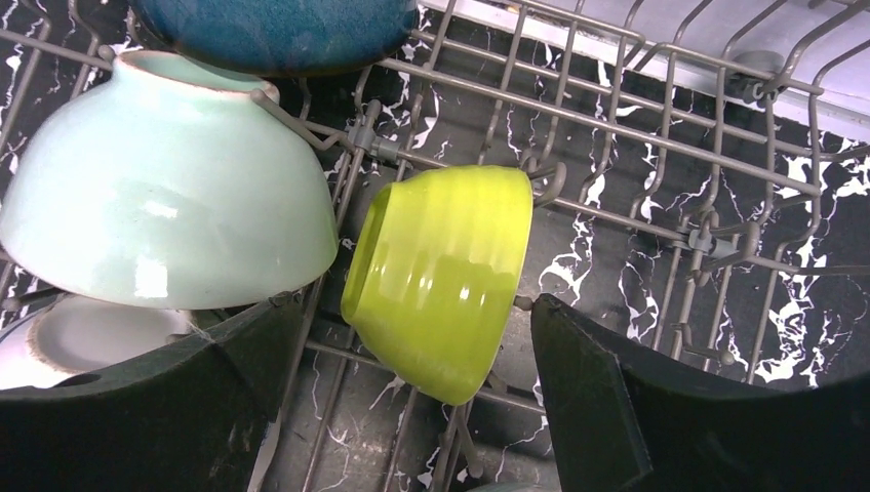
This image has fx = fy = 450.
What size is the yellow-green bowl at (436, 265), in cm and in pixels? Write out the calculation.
Actual size ≈ 8.6 cm
Edges: (404, 379), (465, 166)
Size in the image = √((465 - 404)² + (379 - 166)²) = 222 px
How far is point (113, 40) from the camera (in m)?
0.249
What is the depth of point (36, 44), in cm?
23.6
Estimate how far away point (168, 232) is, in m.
0.139
